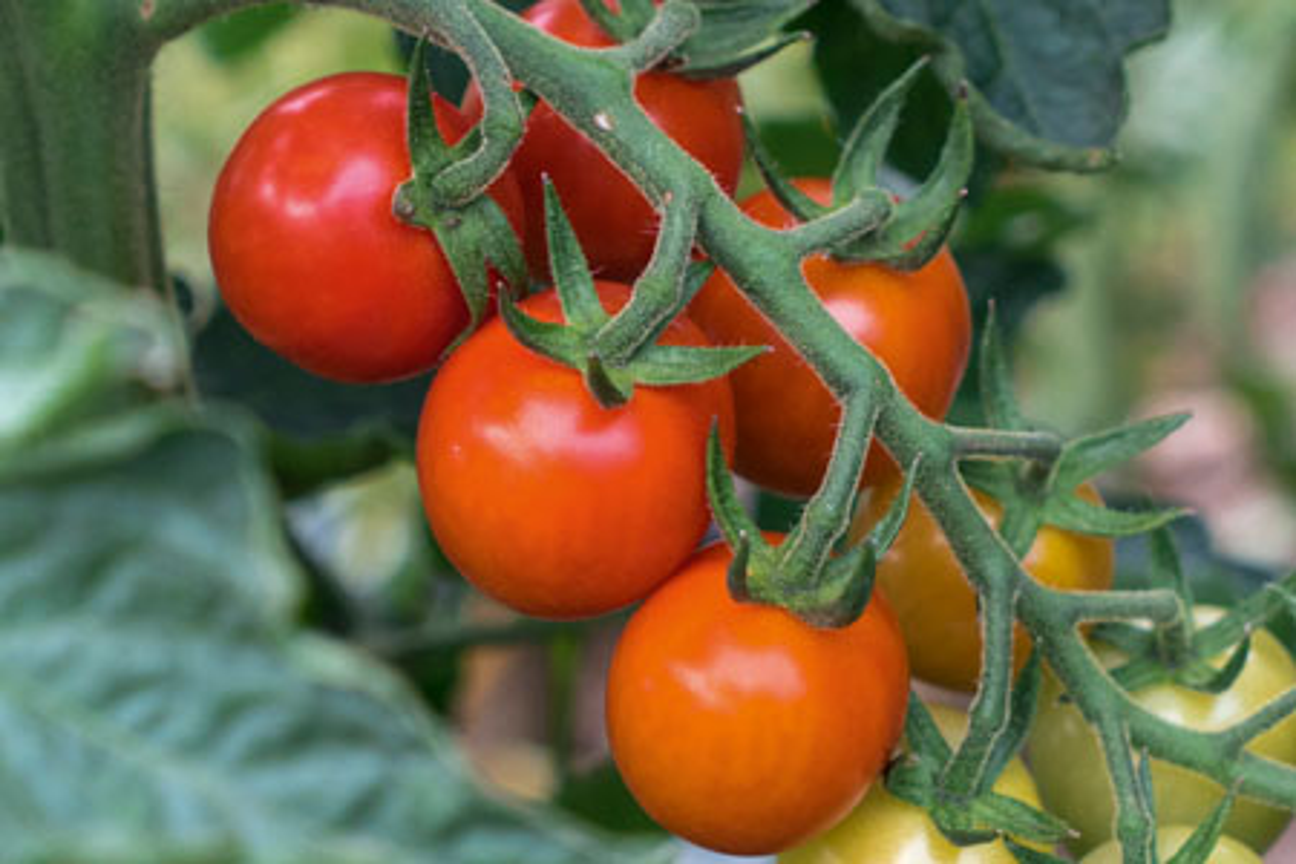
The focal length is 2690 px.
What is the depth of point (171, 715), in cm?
20.1
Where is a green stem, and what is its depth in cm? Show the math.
Location: (830, 493)
Edge pixels: (796, 586), (871, 398)
Size in pixels = sqrt((871 - 796)^2 + (586 - 398)^2) = 202 px
Physical size: about 1.9 cm
Depth = focal length * physical size / size in pixels = 2690 * 1.9 / 202 = 25.3 cm
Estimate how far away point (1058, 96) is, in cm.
33.4
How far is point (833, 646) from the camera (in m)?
0.259
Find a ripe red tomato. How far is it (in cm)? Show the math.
Location: (563, 473)
Edge pixels: (419, 430), (709, 516)
Size in pixels = sqrt((709 - 419)^2 + (516 - 430)^2) = 302 px
Physical size: about 2.9 cm
Depth = focal length * physical size / size in pixels = 2690 * 2.9 / 302 = 25.8 cm
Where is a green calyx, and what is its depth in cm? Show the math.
Location: (453, 220)
Edge pixels: (416, 47), (485, 315)
Size in pixels = sqrt((485 - 416)^2 + (315 - 47)^2) = 277 px
Physical size: about 2.8 cm
Depth = focal length * physical size / size in pixels = 2690 * 2.8 / 277 = 27.2 cm
